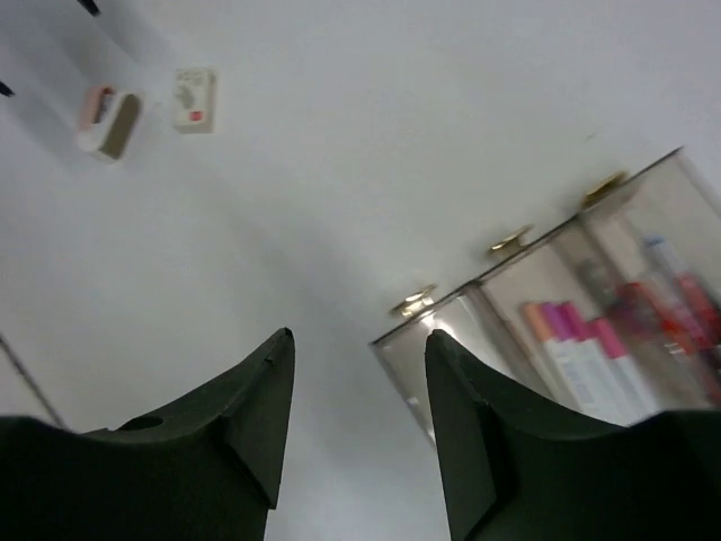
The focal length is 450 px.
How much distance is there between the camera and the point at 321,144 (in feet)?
1.243

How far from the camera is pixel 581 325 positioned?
0.329m

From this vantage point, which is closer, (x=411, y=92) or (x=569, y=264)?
(x=569, y=264)

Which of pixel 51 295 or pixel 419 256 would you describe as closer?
pixel 419 256

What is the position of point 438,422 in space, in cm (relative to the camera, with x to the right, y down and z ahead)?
(2.0, 4.1, 12.4)

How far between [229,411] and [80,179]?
41.1 centimetres

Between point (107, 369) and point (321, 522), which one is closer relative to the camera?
point (321, 522)

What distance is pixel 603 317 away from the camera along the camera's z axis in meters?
0.334

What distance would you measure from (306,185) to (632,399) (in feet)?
0.981

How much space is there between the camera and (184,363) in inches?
14.32

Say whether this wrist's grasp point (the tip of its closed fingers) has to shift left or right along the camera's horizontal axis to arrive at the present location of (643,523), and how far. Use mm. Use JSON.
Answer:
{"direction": "right", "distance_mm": 28}

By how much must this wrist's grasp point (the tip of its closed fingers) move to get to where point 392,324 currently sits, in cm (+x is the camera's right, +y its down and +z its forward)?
(2.2, 1.7, 20.3)

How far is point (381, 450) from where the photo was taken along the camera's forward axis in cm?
33.9

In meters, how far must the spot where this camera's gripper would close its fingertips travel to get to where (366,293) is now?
0.209

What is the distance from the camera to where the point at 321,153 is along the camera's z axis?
378 mm

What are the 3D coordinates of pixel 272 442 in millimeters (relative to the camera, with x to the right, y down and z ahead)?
(-24, 41, 109)

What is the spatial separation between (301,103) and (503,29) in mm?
185

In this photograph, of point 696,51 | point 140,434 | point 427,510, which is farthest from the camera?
point 696,51

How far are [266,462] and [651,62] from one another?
0.425 meters

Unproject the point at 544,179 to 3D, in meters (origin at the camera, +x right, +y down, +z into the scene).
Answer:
(0.142, -0.078, 0.356)

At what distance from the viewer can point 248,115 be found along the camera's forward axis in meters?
0.390

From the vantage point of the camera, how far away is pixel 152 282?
37.7 centimetres

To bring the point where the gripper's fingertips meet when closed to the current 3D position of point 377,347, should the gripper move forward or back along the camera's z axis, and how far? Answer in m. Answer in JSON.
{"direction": "forward", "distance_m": 0.202}

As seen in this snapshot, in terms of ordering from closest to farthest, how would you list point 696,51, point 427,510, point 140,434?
point 140,434 → point 427,510 → point 696,51

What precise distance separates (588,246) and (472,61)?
0.601ft

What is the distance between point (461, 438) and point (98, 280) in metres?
0.384

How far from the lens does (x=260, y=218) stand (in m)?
0.375
